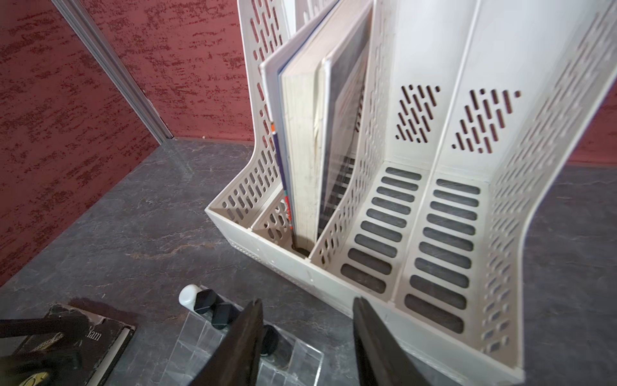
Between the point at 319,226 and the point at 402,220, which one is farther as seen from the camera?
the point at 402,220

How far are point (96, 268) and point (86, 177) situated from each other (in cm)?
27.7

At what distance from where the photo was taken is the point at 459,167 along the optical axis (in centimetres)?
33.1

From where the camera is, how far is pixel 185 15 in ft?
1.327

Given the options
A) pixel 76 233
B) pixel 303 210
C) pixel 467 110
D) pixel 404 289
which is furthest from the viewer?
pixel 76 233

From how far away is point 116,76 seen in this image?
544 millimetres

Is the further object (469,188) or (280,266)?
(469,188)

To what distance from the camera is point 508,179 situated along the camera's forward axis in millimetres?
263

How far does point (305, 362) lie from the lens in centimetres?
23.4

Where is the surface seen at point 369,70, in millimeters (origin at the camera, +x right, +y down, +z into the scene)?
(63, -106, 208)

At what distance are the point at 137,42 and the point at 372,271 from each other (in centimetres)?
64.9

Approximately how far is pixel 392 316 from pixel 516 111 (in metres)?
0.264

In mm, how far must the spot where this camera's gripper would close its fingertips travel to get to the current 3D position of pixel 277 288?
213

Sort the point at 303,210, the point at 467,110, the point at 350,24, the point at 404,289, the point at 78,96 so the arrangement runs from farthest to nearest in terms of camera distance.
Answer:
the point at 78,96, the point at 467,110, the point at 404,289, the point at 303,210, the point at 350,24

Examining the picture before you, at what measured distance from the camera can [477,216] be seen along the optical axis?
0.296 m

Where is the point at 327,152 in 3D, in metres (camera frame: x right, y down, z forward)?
(0.018, -0.026, 0.165)

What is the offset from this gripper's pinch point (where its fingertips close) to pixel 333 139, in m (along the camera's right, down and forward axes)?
(0.022, -0.086, 0.072)

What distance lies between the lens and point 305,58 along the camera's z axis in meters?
0.132

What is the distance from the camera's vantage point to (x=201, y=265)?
1.108ft

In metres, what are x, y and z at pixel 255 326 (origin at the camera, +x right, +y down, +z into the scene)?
(-0.019, 0.049, 0.083)

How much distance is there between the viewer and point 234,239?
304 millimetres

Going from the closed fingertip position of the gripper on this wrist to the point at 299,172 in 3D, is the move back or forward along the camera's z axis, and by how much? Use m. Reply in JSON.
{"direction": "forward", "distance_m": 0.092}

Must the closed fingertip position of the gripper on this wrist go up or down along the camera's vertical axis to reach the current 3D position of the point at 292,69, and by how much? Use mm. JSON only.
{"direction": "up", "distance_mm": 116}

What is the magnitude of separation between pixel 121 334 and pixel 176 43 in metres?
0.492

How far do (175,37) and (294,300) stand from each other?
51.9 cm

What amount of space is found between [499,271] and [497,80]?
0.193 meters

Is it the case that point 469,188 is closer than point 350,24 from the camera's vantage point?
No
